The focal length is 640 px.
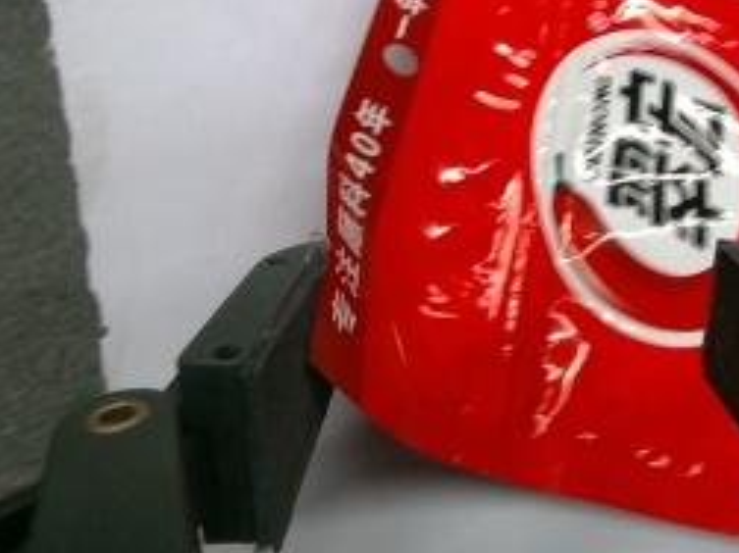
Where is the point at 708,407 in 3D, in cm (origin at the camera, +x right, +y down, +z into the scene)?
(6.8, 2.7, 12.2)

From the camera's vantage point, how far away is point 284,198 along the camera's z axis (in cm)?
15.3

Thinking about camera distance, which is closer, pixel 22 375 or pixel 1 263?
pixel 22 375

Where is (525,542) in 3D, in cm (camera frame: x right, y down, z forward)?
(2.9, 4.9, 11.7)

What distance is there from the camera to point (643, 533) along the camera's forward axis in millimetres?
116

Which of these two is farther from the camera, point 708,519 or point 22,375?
point 22,375

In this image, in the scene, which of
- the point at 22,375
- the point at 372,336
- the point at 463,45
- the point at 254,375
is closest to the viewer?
the point at 254,375

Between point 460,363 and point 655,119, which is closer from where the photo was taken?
point 460,363

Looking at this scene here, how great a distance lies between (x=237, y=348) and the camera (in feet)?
0.240

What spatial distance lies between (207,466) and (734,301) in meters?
0.073

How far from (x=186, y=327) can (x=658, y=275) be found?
0.101 m

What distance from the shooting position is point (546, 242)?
0.132 m

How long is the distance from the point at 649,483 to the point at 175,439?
0.092 m

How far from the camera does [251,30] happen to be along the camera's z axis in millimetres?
177

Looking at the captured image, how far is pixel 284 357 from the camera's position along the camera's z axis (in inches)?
3.14

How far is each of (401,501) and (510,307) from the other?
0.042 meters

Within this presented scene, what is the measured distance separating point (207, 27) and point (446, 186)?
8.9 centimetres

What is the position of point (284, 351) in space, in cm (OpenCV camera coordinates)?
(-1.0, 0.9, 8.0)

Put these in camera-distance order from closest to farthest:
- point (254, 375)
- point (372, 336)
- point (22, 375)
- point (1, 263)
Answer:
point (254, 375), point (372, 336), point (22, 375), point (1, 263)

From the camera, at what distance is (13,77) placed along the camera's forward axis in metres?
0.998

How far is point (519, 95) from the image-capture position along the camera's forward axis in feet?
0.475

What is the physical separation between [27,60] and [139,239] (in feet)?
3.372

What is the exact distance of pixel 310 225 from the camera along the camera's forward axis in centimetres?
15.0
